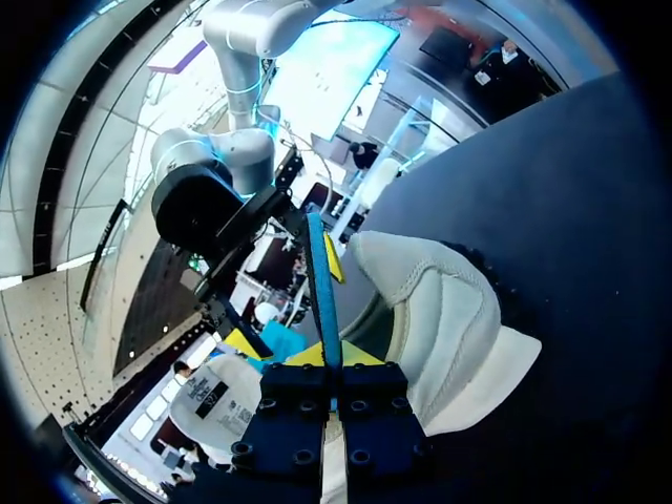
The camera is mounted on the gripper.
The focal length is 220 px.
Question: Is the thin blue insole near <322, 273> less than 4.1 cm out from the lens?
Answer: No.

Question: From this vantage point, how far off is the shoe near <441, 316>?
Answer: The shoe near <441, 316> lies at roughly 8.5 cm from the camera.

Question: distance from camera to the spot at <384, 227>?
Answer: The range from the camera to the spot at <384, 227> is 58.0 cm.

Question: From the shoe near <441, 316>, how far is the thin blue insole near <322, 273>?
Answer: The Euclidean distance from the shoe near <441, 316> to the thin blue insole near <322, 273> measures 5.5 cm.

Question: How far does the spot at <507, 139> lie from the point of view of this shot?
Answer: From the lens, the spot at <507, 139> is about 19.8 cm away.

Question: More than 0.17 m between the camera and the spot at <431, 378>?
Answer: No.

